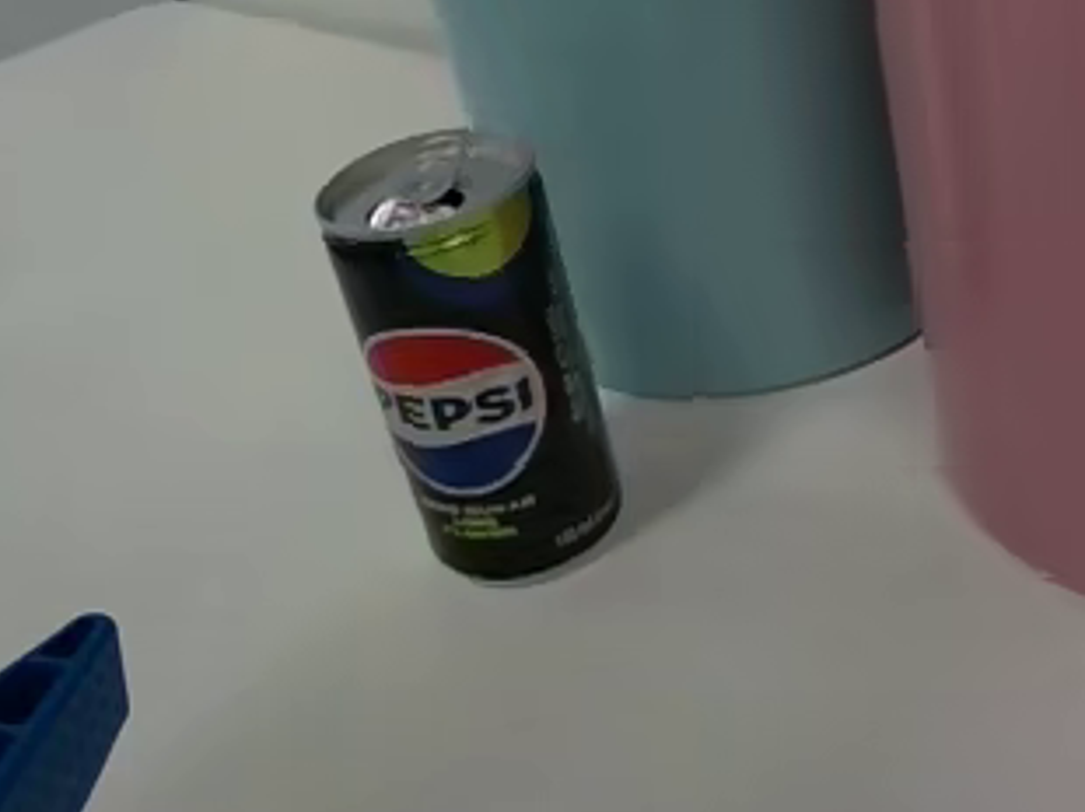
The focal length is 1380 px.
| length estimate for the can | 4 inches |
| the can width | 2 inches |
